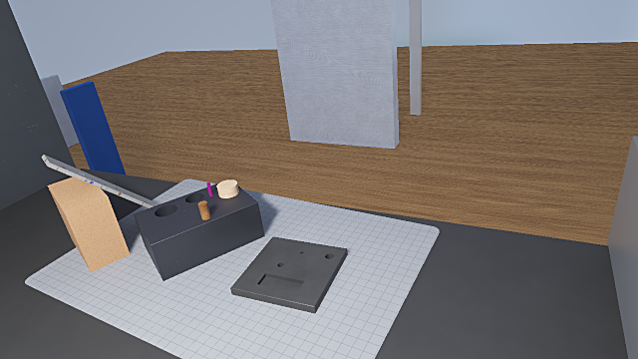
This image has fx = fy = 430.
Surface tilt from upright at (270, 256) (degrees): 90°
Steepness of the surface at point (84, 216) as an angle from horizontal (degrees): 90°
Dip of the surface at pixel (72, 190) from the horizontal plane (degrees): 0°
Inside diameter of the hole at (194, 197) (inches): 1 in
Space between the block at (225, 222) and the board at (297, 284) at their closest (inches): 1 in
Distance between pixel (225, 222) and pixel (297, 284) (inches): 6 in
